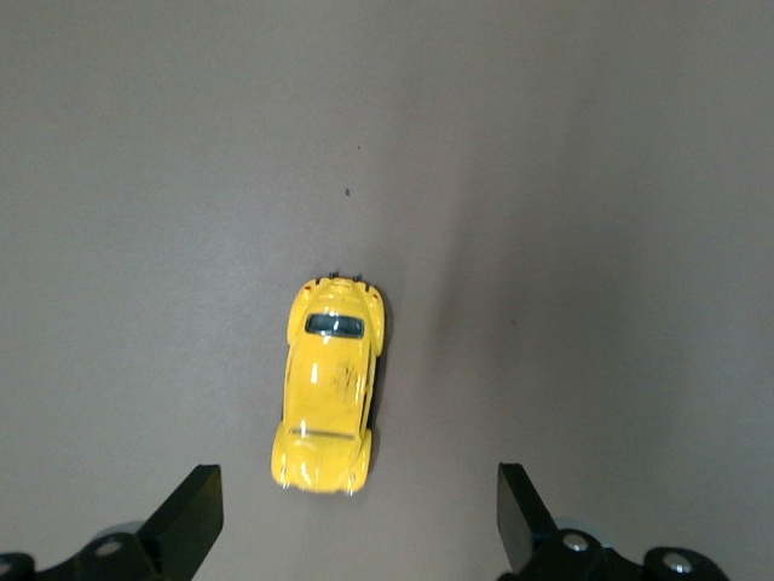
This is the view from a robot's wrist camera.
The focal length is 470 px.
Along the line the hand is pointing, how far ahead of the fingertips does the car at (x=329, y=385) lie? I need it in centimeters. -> ~4.5 centimeters
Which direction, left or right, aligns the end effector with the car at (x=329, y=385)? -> Left
